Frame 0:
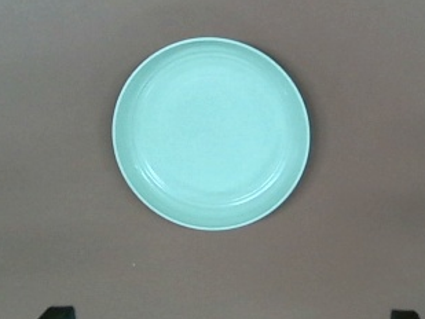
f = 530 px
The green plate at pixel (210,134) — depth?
about 557 mm
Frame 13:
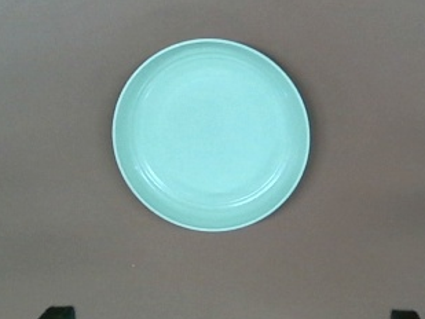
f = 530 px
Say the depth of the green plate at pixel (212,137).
about 557 mm
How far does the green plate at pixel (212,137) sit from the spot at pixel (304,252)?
about 163 mm
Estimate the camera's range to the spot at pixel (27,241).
about 623 mm
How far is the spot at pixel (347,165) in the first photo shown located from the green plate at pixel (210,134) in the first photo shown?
about 147 mm
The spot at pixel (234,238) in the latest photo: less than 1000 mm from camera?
yes
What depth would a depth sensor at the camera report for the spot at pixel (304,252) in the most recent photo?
about 584 mm
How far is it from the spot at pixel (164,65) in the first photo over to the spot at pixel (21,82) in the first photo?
about 156 mm
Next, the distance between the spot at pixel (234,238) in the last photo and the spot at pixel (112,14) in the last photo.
about 269 mm
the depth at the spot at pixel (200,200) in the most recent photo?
about 574 mm
